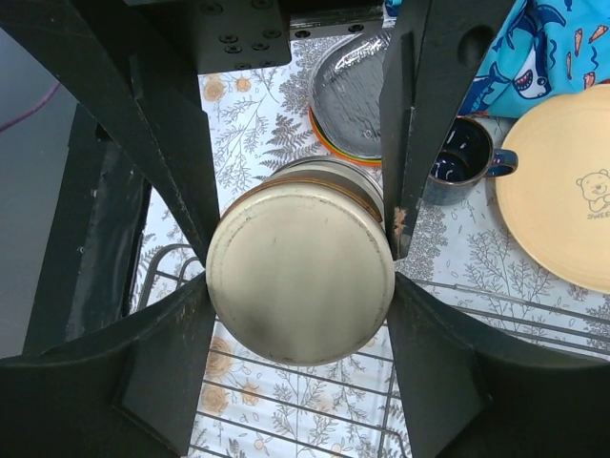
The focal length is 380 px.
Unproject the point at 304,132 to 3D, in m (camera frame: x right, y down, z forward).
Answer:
(-0.001, -0.116, 0.431)

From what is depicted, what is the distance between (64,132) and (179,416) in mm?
523

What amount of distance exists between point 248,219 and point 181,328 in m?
0.039

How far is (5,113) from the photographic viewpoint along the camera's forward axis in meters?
0.527

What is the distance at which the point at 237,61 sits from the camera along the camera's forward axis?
13.7cm

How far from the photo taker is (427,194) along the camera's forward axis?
1.164 feet

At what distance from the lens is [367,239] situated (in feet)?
0.384

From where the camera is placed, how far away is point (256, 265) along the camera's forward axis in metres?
0.124

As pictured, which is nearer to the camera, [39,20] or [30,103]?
[39,20]

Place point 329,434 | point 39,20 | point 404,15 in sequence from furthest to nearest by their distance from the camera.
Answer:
point 329,434 → point 404,15 → point 39,20

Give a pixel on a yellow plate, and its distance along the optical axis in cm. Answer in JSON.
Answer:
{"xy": [562, 201], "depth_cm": 35.8}

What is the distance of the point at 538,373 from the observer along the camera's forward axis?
0.053 meters

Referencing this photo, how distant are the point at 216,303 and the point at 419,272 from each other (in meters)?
0.285

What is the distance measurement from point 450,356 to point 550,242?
0.333 metres

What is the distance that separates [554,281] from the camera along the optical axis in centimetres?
34.9

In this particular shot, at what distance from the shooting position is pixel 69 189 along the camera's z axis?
1.565 feet

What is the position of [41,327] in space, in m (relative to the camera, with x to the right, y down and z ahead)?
(-0.315, 0.113, 0.442)
